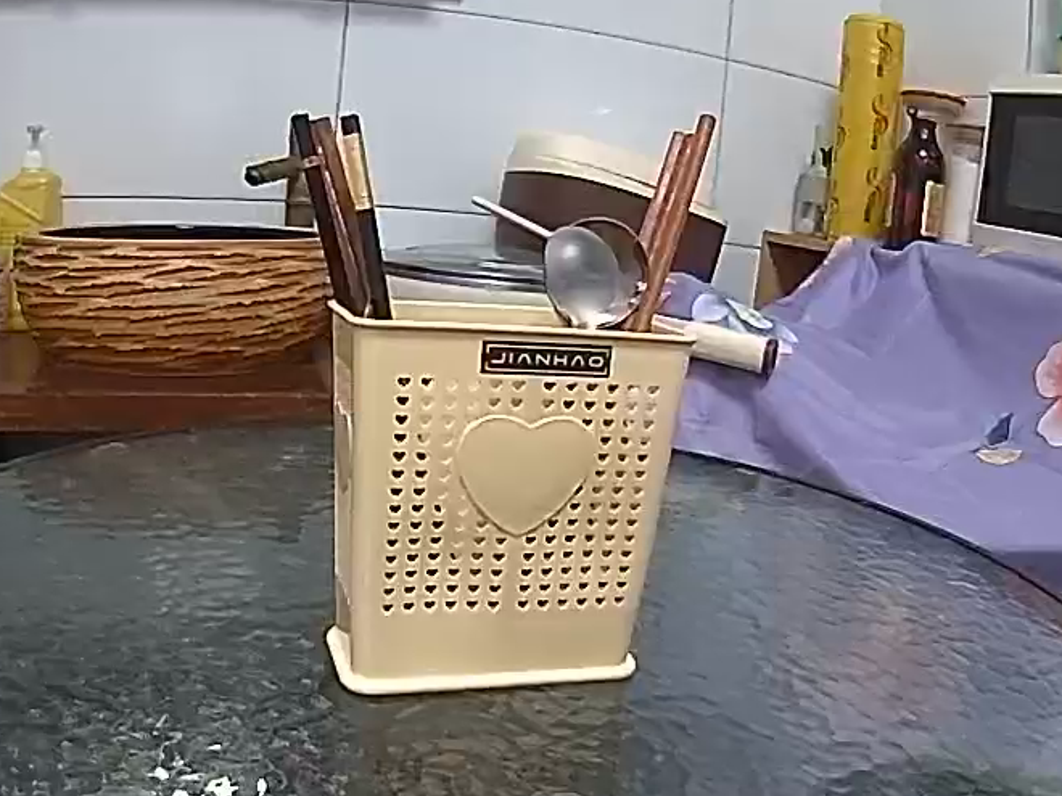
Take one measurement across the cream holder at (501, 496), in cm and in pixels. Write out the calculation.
Real size ≈ 13.8 cm
Opposite edges: (335, 496), (660, 501)
Size in pixels = √((660 - 335)² + (501 - 496)²) = 325 px
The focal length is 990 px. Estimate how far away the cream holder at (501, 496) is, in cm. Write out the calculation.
Distance from the camera = focal length · real size / size in pixels = 990 · 13.8 / 325 = 42.0 cm
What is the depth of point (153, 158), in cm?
126.2
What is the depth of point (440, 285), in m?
0.991
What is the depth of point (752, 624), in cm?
52.1
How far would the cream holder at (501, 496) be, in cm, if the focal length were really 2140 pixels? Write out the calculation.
Distance from the camera = focal length · real size / size in pixels = 2140 · 13.8 / 325 = 90.9 cm
